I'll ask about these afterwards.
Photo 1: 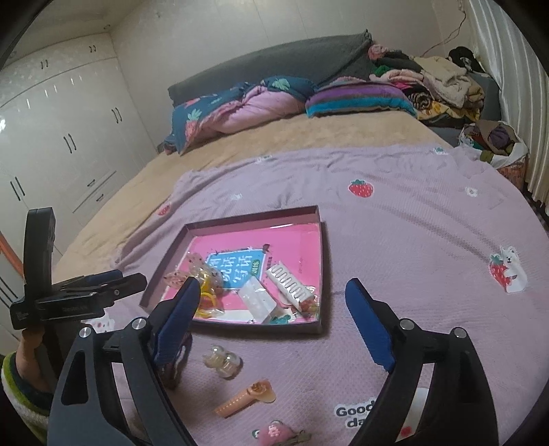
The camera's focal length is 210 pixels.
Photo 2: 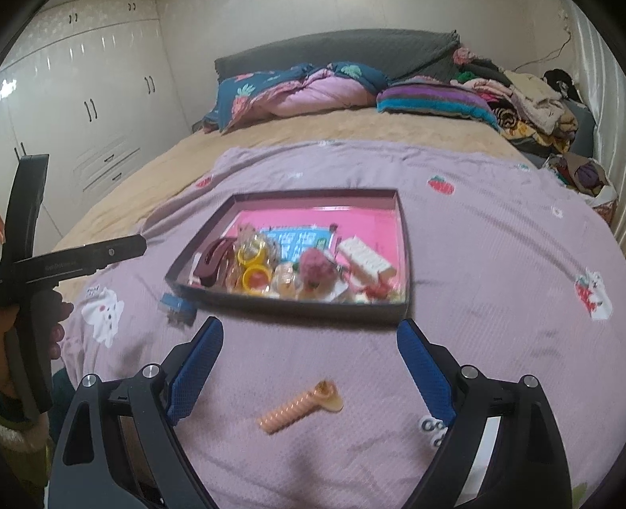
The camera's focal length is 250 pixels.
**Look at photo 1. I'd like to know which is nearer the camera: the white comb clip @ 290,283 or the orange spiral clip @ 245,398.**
The orange spiral clip.

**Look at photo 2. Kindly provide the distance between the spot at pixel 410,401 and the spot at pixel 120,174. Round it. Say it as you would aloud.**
Two hundred sixty-one centimetres.

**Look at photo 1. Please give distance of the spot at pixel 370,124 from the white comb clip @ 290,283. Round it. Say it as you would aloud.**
Eighty-five centimetres.

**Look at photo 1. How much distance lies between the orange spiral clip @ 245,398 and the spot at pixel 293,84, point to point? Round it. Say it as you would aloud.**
One hundred forty-one centimetres.

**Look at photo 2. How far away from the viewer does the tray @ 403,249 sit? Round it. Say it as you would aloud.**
Twenty-eight centimetres.

